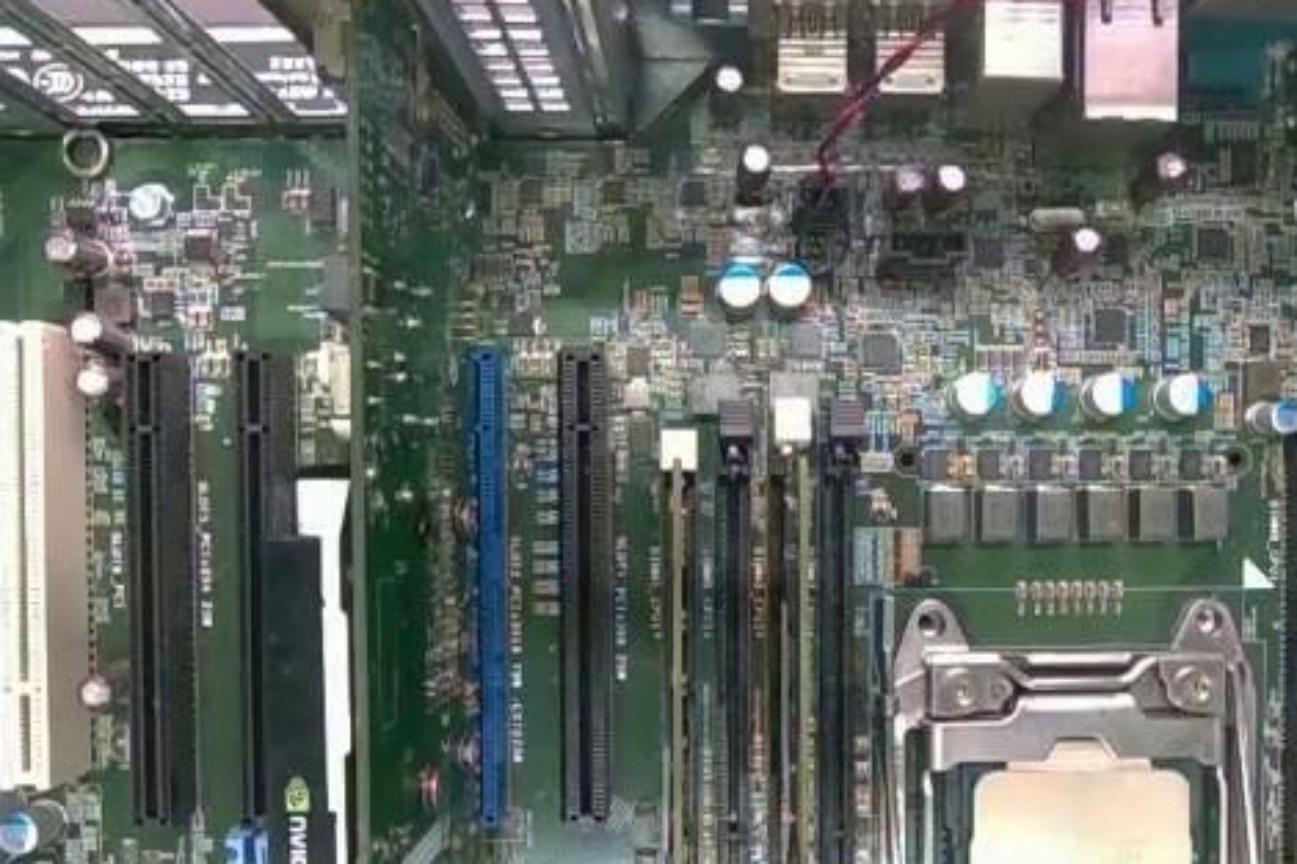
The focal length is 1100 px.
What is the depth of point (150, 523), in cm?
20.7
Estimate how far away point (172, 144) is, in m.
0.210
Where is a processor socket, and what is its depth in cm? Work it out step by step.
Position in the image: (1066, 859)
Endpoints: (904, 829), (1260, 817)
Apparent size = sqrt((1260 - 904)^2 + (829 - 817)^2) = 356 px
True size: about 7.1 cm
Distance from the camera = focal length * true size / apparent size = 1100 * 7.1 / 356 = 21.9 cm
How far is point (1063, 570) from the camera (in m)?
0.218
